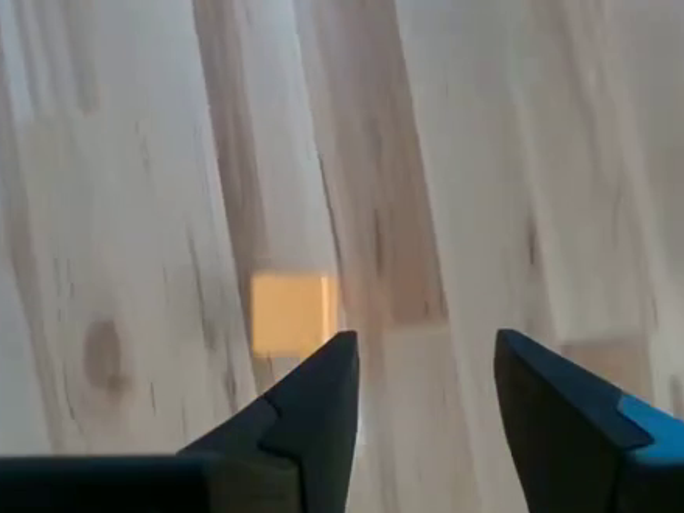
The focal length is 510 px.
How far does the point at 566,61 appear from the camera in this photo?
8.20 inches

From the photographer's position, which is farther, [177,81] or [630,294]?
[177,81]

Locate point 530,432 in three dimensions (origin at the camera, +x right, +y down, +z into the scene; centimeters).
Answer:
(3.2, 3.0, 8.2)

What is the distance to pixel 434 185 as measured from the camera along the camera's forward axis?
21.4 centimetres

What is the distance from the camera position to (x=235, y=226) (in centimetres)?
22.2

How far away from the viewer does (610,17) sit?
20.7cm

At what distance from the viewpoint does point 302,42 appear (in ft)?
0.723

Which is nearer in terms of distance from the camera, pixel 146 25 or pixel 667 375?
pixel 667 375

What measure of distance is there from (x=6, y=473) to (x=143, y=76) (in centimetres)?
22.1

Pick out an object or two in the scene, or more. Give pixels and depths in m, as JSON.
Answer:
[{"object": "orange cube", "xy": [293, 313], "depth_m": 0.189}]

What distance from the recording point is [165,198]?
0.226m

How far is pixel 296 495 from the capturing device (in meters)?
0.058

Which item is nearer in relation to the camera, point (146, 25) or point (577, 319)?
point (577, 319)

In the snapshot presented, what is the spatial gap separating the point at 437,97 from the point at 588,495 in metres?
0.181

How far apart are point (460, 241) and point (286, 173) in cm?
8.0

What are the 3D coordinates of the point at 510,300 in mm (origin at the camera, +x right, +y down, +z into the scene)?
(72, 19, 210)

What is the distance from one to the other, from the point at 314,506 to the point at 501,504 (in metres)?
0.176

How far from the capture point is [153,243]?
226mm
